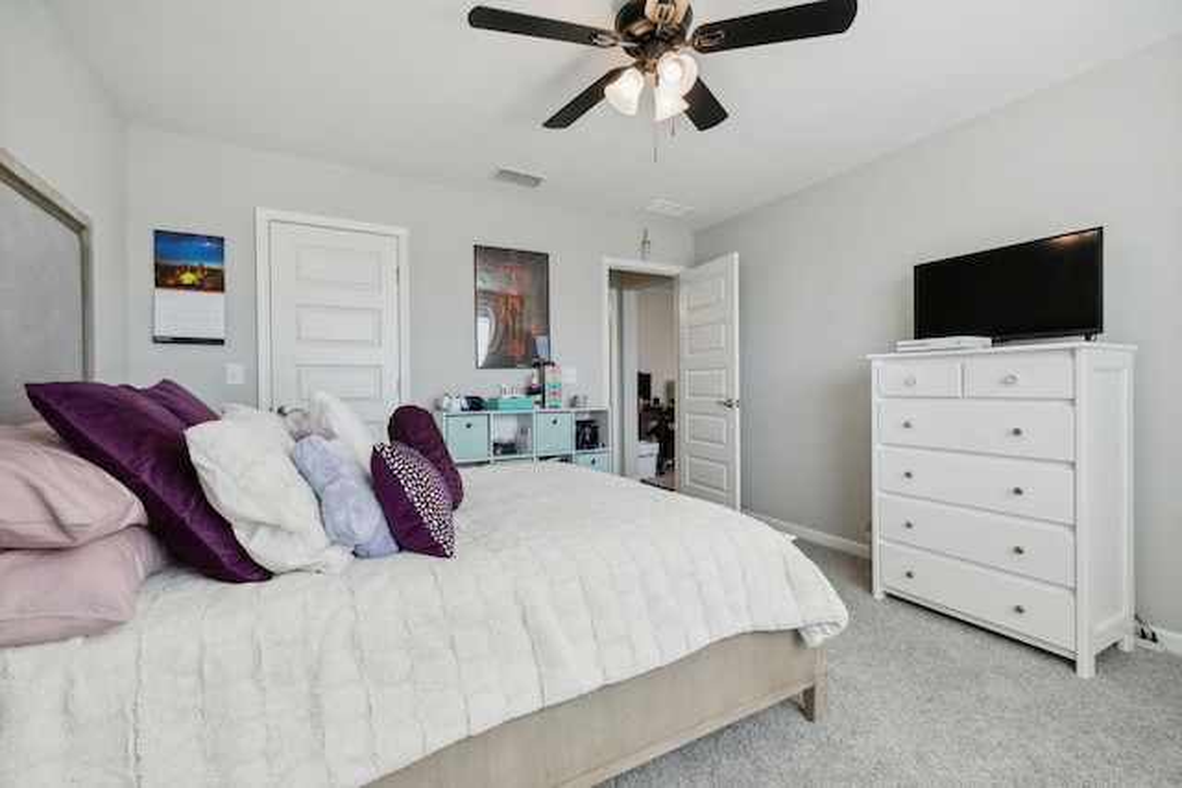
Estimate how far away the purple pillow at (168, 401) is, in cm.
153.7
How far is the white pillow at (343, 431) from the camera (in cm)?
154.3
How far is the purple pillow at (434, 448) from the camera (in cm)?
177.1
